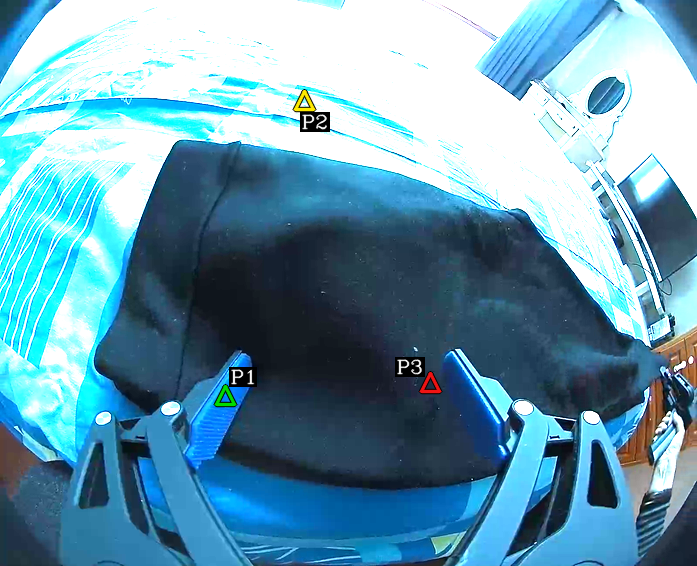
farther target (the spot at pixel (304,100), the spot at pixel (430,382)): spot at pixel (304,100)
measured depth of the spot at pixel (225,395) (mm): 79
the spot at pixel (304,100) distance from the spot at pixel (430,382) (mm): 276
